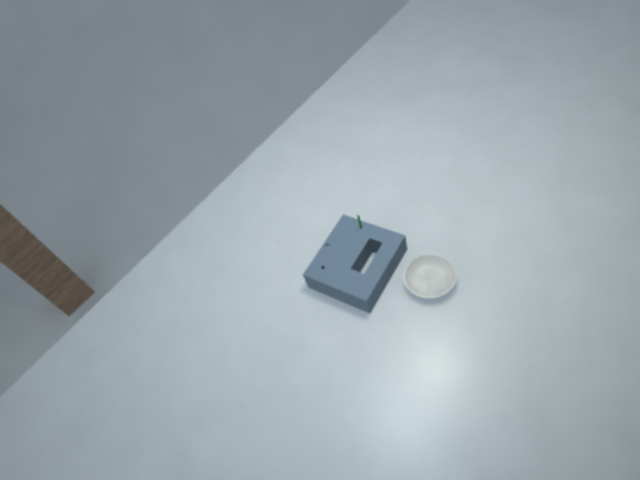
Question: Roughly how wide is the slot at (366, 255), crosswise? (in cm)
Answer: 2.6 centimeters

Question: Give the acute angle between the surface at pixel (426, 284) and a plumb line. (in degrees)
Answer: 89°

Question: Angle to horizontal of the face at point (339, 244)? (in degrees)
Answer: 0°

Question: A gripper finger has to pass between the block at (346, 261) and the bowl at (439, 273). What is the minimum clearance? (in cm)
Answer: 1.9 centimeters

